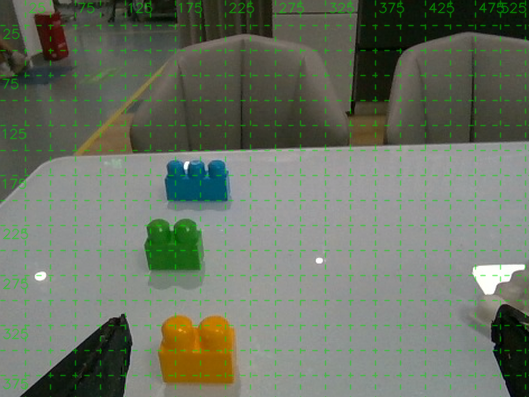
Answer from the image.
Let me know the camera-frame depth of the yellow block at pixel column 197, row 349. The yellow block at pixel column 197, row 349 sits about 15.1 inches away.
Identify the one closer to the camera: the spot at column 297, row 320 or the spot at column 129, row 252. The spot at column 297, row 320 is nearer.
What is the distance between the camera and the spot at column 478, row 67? It's 39.6 inches away.
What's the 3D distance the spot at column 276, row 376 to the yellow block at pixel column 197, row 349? Approximately 3.1 inches.
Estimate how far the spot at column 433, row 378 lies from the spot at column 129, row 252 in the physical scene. About 15.6 inches, straight-line.
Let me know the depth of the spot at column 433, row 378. 15.6 inches.
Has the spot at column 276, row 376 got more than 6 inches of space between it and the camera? Yes
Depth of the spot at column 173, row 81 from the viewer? About 40.9 inches.
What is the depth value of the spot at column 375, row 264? About 21.7 inches from the camera.
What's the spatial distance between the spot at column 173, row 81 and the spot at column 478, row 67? 27.1 inches or so.
